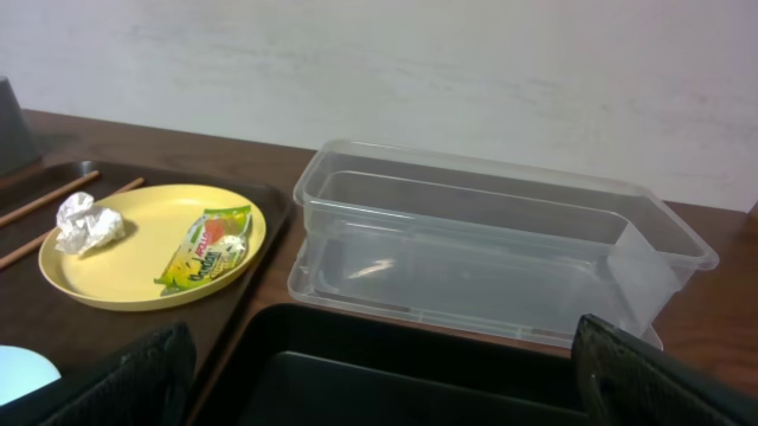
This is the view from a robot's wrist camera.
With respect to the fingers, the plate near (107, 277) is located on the left.
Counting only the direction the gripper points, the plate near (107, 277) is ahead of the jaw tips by 7.7 inches.
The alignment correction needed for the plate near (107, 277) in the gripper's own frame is 9.0 inches to the left and 4.5 inches down.
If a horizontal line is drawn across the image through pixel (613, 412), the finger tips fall above it.
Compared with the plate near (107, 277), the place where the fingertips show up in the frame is lower.
